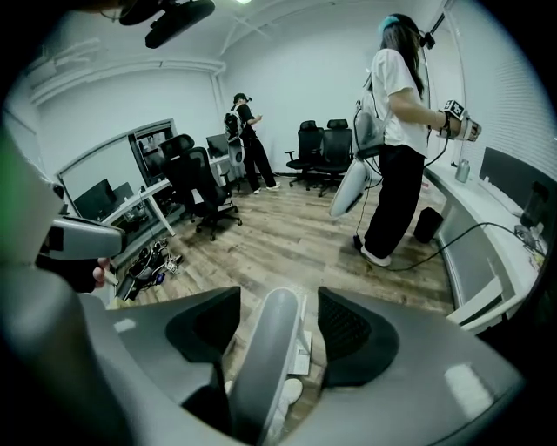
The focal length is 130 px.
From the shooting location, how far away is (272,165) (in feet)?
9.894

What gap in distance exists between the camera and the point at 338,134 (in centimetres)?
181.7

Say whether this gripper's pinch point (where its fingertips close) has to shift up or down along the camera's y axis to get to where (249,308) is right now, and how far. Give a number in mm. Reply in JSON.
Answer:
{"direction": "down", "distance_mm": 536}

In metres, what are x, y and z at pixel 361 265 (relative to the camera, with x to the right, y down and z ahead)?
(0.691, 0.331, 0.947)

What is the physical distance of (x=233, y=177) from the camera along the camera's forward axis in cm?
315.8

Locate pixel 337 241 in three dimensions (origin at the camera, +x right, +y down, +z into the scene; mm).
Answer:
(579, 163, 1200)

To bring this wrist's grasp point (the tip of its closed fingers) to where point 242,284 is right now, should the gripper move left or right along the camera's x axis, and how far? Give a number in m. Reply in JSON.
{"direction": "left", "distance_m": 0.273}

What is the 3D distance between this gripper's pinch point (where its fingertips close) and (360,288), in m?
1.009

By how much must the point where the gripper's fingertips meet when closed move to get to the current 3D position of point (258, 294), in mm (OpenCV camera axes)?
(-134, 465, 797)

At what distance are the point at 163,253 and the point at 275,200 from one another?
1811 mm

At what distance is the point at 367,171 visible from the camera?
2.064 ft

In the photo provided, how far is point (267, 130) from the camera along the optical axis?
2523mm

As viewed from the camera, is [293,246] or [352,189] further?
[293,246]

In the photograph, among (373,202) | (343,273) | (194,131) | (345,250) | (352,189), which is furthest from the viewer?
(194,131)

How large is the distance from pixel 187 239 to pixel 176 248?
0.203 m

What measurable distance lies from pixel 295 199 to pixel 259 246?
102.8 cm

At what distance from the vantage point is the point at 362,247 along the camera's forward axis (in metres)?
1.031

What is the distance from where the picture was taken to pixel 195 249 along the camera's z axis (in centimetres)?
141.6

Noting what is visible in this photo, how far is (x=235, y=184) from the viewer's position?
3210 millimetres

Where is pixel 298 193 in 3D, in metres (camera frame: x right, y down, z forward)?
(0.352, -0.522, 2.171)

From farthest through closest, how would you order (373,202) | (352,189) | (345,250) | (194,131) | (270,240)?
(194,131) → (373,202) → (270,240) → (345,250) → (352,189)

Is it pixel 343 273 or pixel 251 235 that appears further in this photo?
pixel 251 235

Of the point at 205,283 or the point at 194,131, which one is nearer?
the point at 205,283

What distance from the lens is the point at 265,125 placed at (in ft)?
8.062

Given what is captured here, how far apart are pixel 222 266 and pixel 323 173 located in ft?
8.127

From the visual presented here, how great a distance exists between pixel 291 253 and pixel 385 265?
802 millimetres

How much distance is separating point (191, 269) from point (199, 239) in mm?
477
